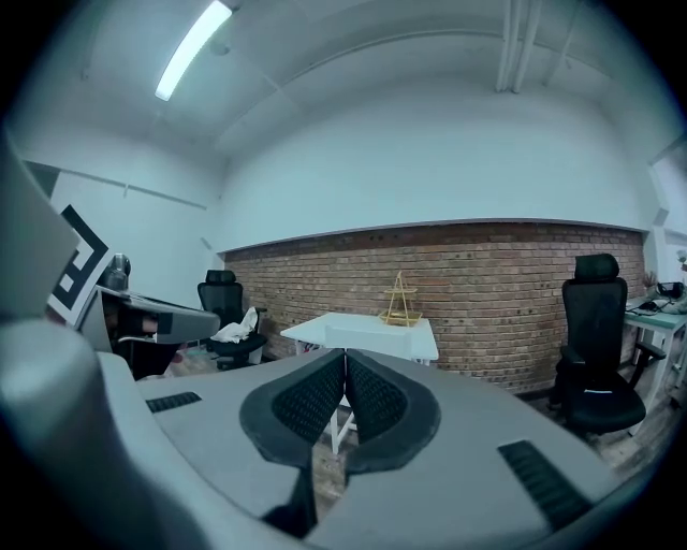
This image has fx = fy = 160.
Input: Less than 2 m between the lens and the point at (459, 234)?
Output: yes
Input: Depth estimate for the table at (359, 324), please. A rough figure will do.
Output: It's roughly 1.0 m from the lens.
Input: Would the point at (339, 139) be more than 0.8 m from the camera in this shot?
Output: yes
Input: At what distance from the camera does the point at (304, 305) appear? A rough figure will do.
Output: 1.5 m.
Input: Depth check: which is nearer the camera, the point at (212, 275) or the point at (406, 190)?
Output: The point at (406, 190) sits closer.
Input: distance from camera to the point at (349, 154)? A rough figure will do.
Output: I'd say 1.2 m.
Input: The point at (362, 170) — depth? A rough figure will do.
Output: It's 1.2 m away.
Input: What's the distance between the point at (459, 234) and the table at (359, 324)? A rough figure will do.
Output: roughly 0.9 m
